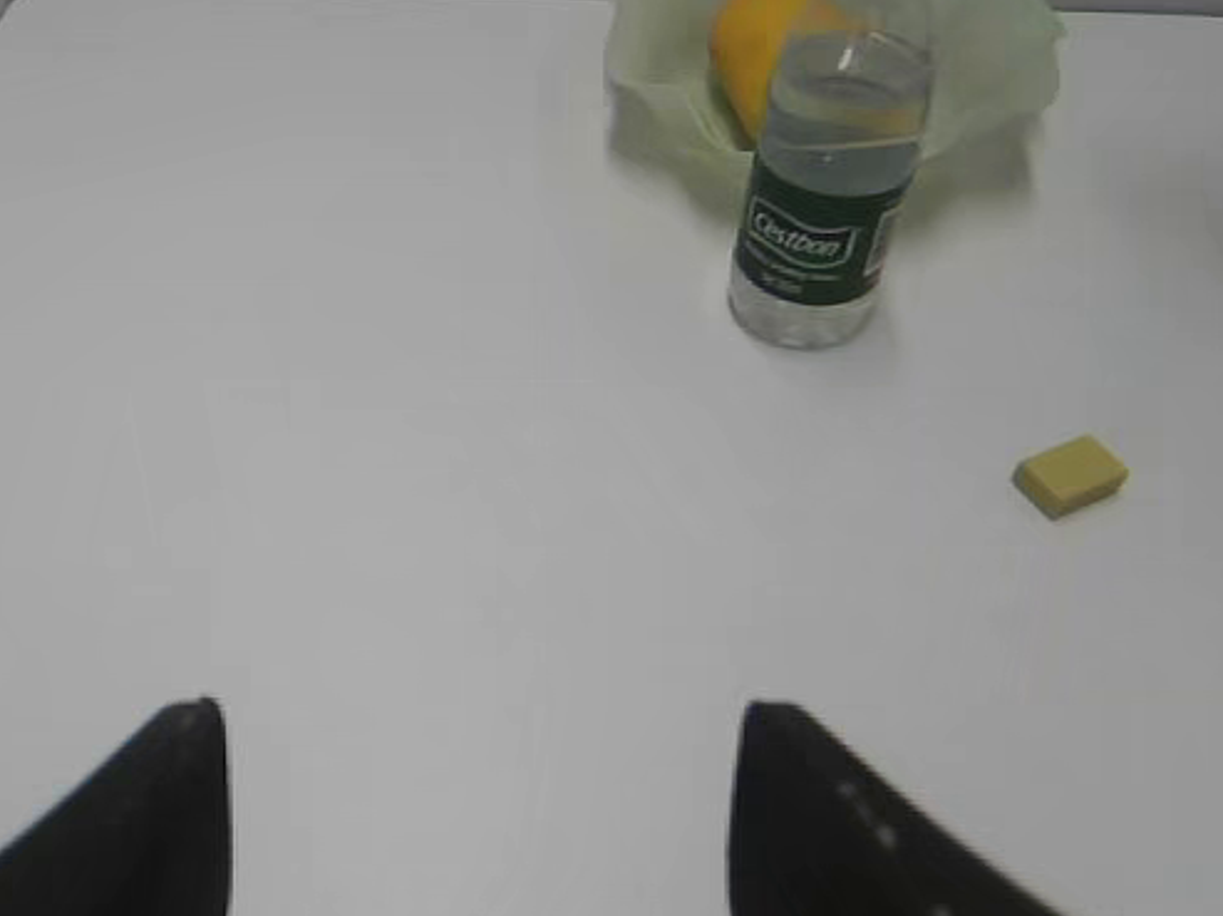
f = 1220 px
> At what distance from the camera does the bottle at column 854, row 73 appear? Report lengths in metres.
It's 0.42 metres away.
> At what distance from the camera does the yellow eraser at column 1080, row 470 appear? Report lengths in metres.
It's 0.44 metres away.
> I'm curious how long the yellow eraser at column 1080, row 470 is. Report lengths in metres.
My estimate is 0.03 metres.
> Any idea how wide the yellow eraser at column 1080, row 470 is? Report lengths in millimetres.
About 22 millimetres across.
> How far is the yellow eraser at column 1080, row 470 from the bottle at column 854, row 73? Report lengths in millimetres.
roughly 161 millimetres
